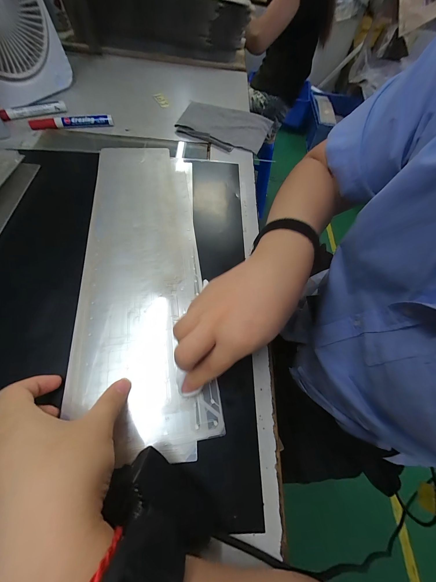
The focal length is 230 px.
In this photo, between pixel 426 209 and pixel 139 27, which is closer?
pixel 426 209

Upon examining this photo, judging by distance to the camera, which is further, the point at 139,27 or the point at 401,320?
the point at 139,27

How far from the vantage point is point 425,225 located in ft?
0.67

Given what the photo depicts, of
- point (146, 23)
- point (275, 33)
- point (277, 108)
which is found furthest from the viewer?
point (277, 108)

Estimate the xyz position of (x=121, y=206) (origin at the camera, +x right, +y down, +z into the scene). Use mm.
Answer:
(-144, -125, 342)

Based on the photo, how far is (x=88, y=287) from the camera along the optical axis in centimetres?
26.8

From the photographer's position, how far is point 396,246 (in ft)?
0.78

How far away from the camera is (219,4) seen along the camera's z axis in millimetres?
575

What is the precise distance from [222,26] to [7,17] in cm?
47.5

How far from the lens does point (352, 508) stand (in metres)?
0.39

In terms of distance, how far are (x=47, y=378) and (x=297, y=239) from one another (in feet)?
0.88

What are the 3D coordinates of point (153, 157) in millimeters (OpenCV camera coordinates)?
(-114, -234, 402)

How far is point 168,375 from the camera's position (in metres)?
0.23

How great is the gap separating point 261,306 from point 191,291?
0.12 m

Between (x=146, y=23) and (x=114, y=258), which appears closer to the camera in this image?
(x=114, y=258)

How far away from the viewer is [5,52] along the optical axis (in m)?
0.42

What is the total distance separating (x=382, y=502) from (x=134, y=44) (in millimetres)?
1153

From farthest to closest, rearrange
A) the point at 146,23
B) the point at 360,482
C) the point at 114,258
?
the point at 146,23 → the point at 360,482 → the point at 114,258

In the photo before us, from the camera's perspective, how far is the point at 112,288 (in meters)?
0.27

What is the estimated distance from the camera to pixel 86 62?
1.932 feet

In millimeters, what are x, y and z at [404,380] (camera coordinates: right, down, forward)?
(175, 84, 215)

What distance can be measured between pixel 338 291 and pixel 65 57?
68.0 centimetres

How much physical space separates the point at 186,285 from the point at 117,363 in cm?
11.4
